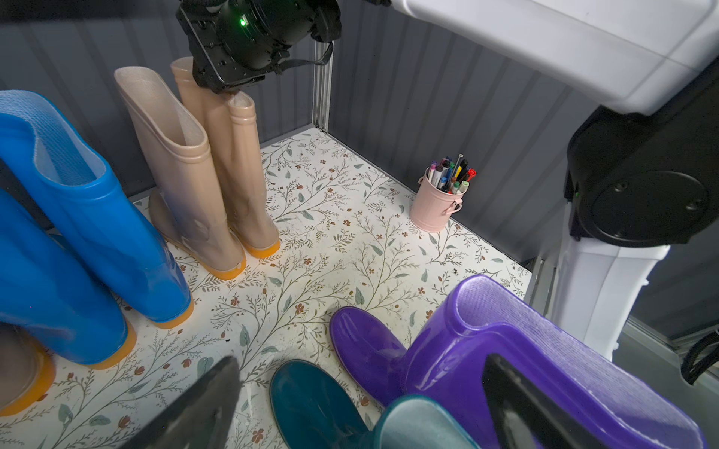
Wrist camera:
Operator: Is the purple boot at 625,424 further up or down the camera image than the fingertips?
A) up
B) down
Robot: B
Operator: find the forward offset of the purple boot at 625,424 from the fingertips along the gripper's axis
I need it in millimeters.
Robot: 17mm
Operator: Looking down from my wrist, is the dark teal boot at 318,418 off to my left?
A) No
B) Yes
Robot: B
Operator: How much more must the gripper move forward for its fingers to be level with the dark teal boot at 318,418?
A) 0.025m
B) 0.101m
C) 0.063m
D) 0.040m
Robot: B
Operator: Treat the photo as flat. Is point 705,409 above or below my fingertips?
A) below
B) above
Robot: A
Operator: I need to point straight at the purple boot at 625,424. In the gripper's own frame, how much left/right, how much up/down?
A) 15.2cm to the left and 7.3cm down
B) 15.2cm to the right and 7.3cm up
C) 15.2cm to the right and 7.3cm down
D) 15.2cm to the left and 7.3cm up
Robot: C
